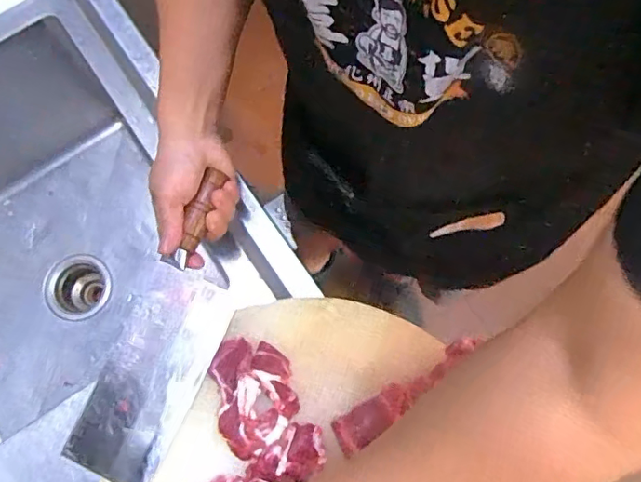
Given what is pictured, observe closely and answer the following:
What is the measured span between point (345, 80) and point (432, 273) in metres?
0.398

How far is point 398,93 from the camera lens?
1.033ft

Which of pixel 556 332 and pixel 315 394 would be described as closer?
pixel 556 332

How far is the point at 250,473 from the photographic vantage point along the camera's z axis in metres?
0.491

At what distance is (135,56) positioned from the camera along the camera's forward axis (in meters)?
0.671

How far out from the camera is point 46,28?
2.377ft

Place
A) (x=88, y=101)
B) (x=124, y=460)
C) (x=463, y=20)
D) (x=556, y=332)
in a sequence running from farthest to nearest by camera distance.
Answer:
(x=88, y=101) → (x=124, y=460) → (x=556, y=332) → (x=463, y=20)

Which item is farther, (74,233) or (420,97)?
(74,233)

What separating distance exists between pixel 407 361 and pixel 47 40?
2.121ft

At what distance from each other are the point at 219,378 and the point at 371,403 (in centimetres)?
14.4

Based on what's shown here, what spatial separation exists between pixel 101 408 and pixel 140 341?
0.070m

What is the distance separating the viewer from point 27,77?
0.757 meters

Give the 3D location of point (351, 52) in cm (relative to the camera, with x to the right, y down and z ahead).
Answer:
(1.8, -11.3, 32.5)

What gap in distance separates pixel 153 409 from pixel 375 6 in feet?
1.327

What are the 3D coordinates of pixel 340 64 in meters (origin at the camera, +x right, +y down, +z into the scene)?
(0.012, -0.111, 0.339)

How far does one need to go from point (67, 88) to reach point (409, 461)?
0.748 meters

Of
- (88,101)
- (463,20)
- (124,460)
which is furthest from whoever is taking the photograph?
(88,101)

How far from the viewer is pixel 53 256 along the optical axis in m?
0.892

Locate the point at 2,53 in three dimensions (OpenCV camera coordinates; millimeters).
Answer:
(-429, -253, 713)

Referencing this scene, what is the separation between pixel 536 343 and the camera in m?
0.291

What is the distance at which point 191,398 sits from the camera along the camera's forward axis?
0.515 metres

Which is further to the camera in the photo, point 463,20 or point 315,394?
point 315,394

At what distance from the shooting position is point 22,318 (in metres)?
0.865
